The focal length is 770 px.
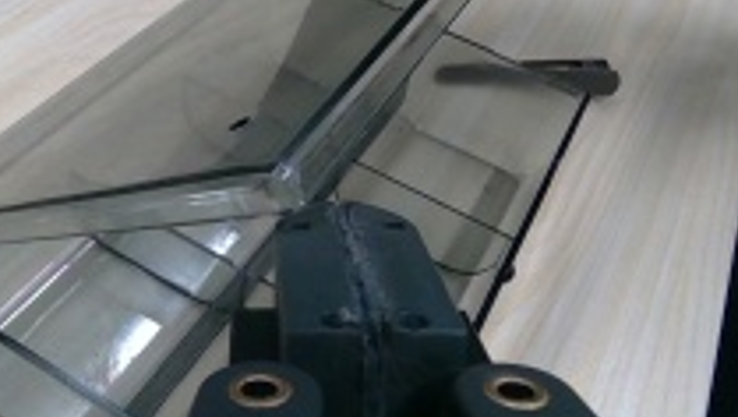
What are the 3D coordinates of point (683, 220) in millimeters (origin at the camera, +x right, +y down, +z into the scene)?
(117, 5, 306)

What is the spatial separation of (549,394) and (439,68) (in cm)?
27.6

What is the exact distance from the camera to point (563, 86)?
0.344 m

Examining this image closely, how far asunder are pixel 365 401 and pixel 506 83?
28.0cm

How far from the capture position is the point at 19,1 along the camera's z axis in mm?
309

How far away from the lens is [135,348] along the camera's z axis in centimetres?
21.1

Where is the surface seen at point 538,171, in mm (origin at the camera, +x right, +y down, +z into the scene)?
(64, -14, 306)

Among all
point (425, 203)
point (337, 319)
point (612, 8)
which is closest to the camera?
point (337, 319)

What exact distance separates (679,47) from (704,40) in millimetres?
20

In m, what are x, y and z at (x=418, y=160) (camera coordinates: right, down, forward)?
(0.018, -0.018, 0.293)

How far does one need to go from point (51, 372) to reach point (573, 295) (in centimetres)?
17.5

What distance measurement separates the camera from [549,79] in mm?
345

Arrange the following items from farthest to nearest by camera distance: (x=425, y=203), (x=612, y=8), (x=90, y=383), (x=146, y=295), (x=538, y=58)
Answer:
(x=612, y=8) > (x=538, y=58) > (x=425, y=203) > (x=146, y=295) > (x=90, y=383)

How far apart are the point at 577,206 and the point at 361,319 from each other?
23.1cm

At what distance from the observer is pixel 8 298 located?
211 mm

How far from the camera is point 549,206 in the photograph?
11.57 inches

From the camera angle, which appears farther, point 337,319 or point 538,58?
point 538,58

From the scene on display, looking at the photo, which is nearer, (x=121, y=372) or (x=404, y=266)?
(x=404, y=266)

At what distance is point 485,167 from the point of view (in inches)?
11.78

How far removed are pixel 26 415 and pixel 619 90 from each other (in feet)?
0.939

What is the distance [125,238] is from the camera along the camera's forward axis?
0.236 m

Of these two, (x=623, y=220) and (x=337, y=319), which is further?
(x=623, y=220)

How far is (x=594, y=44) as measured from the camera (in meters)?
0.383
